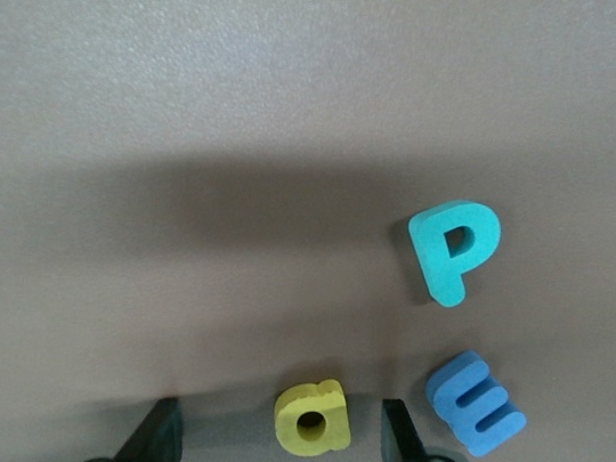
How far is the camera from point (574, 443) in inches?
6.56

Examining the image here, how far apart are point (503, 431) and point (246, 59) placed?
0.150m

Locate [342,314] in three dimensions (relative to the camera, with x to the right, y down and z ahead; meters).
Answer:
(0.011, 0.027, 0.144)

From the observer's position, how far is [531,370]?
0.157 meters

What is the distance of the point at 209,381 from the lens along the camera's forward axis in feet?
0.473

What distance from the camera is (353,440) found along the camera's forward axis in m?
0.156

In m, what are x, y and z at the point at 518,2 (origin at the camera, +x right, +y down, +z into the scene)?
(0.060, -0.065, 0.127)

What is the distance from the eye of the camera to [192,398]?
0.145 m

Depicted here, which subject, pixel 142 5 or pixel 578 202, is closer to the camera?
pixel 142 5

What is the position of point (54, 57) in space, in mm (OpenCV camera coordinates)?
(-67, -46, 118)

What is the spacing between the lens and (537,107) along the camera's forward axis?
0.135m

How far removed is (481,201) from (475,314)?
0.128ft

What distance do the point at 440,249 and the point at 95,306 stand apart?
0.107 meters

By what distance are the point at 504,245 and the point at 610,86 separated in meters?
0.057

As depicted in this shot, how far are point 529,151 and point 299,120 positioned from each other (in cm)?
7.2

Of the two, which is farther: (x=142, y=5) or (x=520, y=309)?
(x=520, y=309)

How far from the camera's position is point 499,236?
5.32 inches

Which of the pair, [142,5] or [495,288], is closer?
[142,5]

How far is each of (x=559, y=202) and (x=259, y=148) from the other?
0.098 metres

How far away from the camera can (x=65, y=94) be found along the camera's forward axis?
0.120 metres

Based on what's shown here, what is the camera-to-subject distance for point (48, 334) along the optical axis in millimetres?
135
